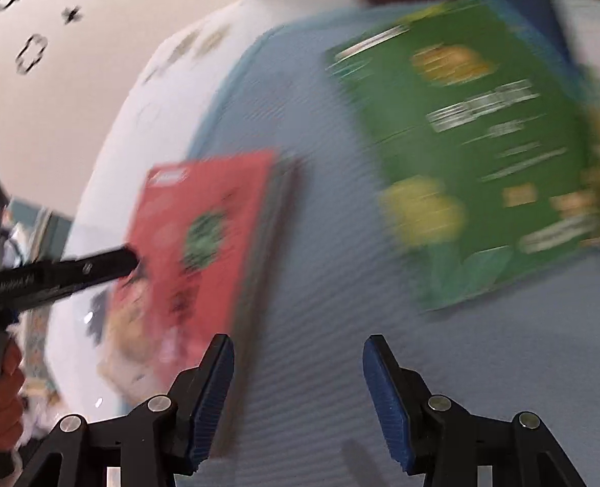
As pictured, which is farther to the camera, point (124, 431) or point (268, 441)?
point (268, 441)

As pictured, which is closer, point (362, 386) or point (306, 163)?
point (362, 386)

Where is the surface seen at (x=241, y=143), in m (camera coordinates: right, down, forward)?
(-0.053, -0.091, 0.273)

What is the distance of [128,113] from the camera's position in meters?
0.53

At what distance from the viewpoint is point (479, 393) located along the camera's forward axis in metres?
0.12

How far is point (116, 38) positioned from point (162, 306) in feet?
4.59

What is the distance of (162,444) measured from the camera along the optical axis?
64 millimetres

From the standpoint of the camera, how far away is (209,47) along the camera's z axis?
0.43 metres

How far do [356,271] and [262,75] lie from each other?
237 mm

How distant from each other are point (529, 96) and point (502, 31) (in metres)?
0.07

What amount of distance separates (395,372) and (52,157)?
1527 mm

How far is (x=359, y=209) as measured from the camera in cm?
18.5

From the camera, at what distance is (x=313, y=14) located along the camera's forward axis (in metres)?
0.30

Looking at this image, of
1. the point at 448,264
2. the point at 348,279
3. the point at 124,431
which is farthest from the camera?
the point at 348,279

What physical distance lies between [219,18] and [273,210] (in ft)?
1.62

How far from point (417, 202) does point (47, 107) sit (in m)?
1.48

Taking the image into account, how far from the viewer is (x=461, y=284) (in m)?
0.14

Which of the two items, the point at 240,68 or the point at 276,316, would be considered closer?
the point at 276,316

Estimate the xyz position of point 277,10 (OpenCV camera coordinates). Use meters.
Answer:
(-0.031, -0.336, 0.362)

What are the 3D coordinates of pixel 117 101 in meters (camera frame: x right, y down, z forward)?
(-0.822, -0.660, 1.157)

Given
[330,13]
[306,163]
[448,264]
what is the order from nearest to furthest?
[448,264]
[306,163]
[330,13]

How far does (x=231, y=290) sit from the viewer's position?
208 mm

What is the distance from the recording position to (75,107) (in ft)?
3.37
